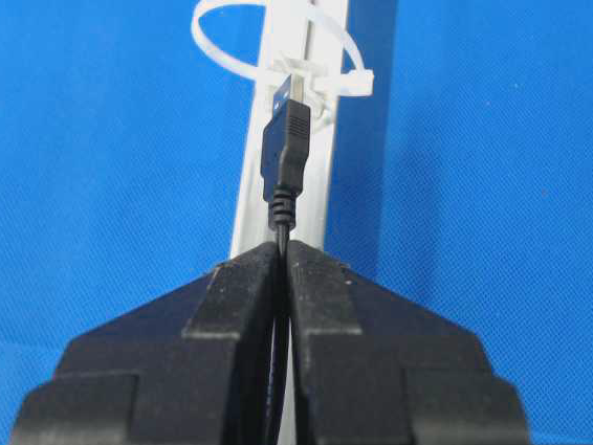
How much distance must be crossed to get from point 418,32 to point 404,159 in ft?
0.183

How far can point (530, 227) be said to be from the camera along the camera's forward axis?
249 mm

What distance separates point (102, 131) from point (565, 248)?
17.3 cm

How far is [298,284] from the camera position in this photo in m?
0.116

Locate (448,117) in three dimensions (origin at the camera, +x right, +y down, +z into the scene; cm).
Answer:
(5.8, -4.0, 26.1)

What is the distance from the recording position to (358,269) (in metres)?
0.238

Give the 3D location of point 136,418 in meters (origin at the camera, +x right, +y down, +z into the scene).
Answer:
(-0.018, 0.022, 0.076)

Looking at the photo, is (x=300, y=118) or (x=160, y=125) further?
(x=160, y=125)

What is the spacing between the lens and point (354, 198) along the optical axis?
0.809 feet

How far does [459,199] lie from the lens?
0.821 feet

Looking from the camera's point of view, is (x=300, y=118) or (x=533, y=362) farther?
(x=533, y=362)

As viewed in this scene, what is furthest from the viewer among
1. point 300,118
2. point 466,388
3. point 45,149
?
point 45,149

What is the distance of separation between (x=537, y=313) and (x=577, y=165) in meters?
0.061

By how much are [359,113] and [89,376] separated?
194 mm

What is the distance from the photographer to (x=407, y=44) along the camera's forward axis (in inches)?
10.63

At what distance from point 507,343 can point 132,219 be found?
136 mm

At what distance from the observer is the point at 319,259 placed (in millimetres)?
129

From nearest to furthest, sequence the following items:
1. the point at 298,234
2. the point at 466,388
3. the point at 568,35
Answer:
the point at 466,388 < the point at 298,234 < the point at 568,35

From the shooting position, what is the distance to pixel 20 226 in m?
0.234

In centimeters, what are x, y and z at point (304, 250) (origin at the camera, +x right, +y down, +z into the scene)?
(0.2, 0.6, 13.4)

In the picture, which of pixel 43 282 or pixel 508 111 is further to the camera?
pixel 508 111

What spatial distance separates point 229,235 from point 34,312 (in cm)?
7.0

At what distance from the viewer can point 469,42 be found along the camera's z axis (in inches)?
10.73
